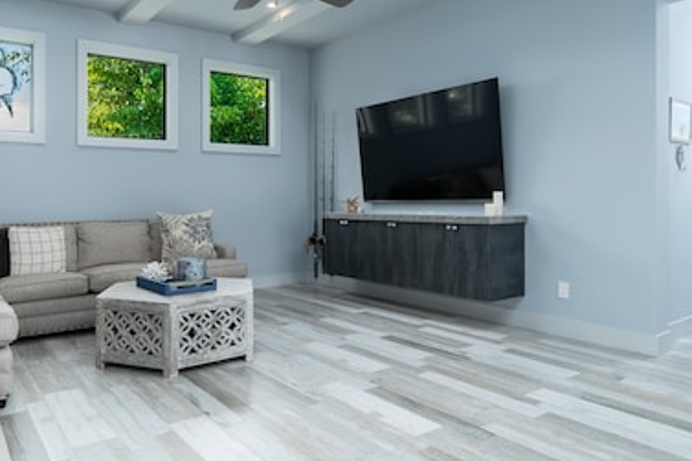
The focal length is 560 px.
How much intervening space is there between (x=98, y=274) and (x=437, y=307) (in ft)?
9.94

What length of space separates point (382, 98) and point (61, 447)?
4514mm

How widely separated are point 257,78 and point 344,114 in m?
1.13

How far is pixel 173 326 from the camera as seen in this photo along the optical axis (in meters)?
3.19

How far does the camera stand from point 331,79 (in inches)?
258

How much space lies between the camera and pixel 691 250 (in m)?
4.37

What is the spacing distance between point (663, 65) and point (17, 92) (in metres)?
5.29

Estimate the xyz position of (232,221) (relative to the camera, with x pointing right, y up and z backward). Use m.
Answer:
(-1.30, 0.11, -6.26)

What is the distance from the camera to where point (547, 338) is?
14.0 ft

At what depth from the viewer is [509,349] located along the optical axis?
3.92 m

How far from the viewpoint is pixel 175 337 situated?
320cm

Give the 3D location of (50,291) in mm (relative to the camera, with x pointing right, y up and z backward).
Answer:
(-2208, -449, -4056)

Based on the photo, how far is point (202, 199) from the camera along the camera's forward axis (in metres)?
6.03

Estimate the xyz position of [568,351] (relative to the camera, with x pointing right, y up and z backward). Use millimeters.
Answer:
(1496, -816, -3901)

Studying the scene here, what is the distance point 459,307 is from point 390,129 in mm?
1841

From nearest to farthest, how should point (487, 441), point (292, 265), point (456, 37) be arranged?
point (487, 441) → point (456, 37) → point (292, 265)

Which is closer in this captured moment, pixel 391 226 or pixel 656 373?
pixel 656 373

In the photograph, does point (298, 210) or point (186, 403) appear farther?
point (298, 210)

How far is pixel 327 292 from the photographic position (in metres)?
6.17

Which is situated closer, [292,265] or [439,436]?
[439,436]

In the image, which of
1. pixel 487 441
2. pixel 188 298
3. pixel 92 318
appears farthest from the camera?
pixel 92 318

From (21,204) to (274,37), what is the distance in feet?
10.5

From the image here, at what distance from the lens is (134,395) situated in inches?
115
